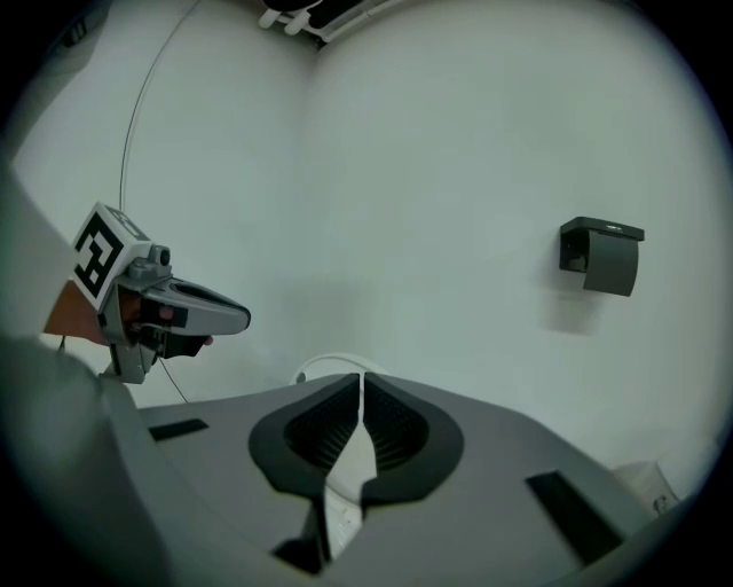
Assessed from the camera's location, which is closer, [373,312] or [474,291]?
[474,291]

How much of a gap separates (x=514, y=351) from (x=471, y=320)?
0.139m

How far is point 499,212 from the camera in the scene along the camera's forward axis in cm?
33.1

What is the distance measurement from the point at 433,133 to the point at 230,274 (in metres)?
0.892

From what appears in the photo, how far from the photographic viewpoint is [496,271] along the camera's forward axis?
0.355 m

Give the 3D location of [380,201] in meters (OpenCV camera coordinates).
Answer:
(0.051, -0.283, 0.519)

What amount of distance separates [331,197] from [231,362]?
0.847 meters

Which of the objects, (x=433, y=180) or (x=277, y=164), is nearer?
(x=433, y=180)

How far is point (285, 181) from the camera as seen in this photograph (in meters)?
0.759

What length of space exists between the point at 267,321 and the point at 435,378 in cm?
76.7

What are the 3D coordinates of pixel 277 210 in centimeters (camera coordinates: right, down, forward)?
(-42.7, -38.6, 75.4)

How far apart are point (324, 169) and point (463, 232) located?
24.51 inches

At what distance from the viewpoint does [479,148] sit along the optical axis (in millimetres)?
325

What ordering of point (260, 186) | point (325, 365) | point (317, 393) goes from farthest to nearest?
1. point (260, 186)
2. point (325, 365)
3. point (317, 393)

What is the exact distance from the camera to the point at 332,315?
0.706 meters

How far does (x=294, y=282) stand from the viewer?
85.3 centimetres

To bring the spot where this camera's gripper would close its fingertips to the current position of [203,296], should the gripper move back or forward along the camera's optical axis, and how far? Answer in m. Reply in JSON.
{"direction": "forward", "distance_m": 0.044}

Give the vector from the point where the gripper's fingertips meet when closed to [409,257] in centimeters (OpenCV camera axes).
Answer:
(13.5, -14.5, 38.0)

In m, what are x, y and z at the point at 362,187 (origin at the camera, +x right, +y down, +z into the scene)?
(-0.009, -0.355, 0.552)

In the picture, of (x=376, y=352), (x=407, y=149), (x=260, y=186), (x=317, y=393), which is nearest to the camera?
(x=317, y=393)

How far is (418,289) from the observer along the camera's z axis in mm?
480

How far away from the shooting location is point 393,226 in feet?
1.652

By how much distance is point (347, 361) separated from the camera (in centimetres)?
29.2

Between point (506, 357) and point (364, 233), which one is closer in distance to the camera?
point (506, 357)

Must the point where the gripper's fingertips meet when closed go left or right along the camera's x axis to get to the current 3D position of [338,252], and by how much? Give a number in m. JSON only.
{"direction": "left", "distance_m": 0.095}

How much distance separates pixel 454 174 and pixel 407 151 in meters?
0.171

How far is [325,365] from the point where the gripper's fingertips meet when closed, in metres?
0.238
